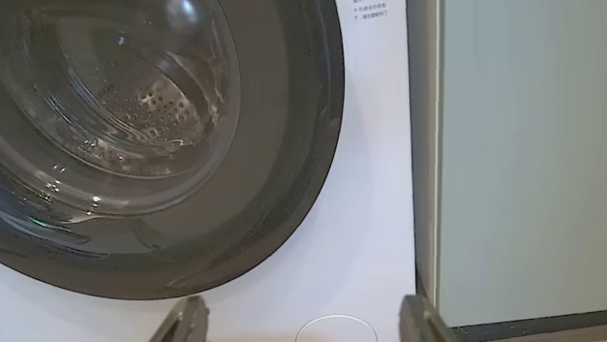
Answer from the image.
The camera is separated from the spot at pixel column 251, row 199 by 50.4 centimeters.
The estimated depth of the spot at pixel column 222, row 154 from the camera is 50.5 centimeters.
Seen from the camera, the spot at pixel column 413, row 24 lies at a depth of 48.4 centimeters.
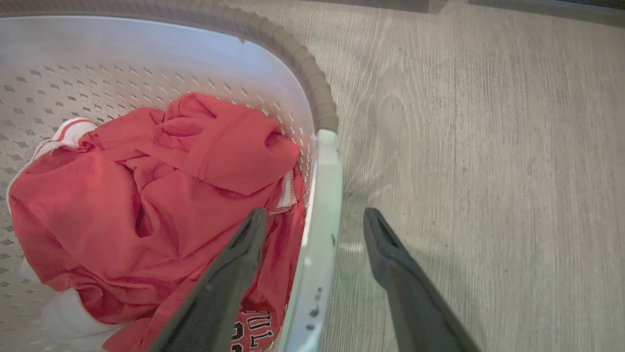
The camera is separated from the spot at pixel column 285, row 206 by 20.1 centimeters.
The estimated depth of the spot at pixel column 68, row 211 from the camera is 19.7 centimeters.
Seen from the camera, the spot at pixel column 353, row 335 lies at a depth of 22.7 centimeters.
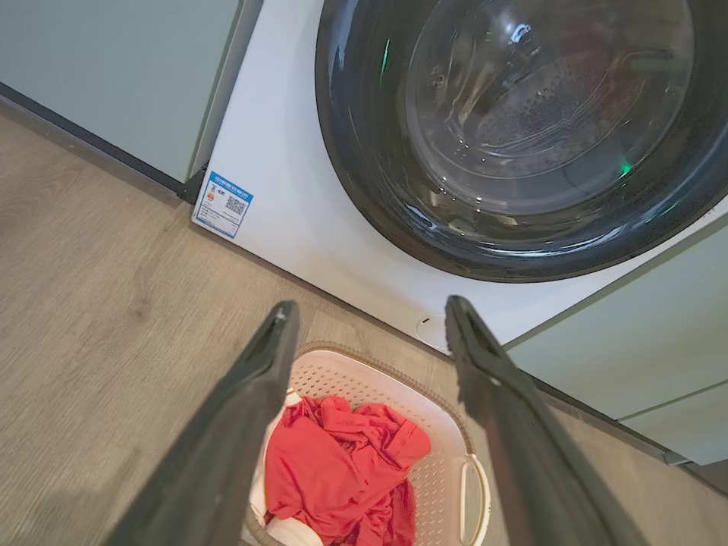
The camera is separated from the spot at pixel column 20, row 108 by 61.0 centimeters.
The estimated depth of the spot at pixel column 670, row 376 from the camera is 73.1 centimeters.
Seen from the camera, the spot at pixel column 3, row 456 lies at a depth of 38.1 centimeters.
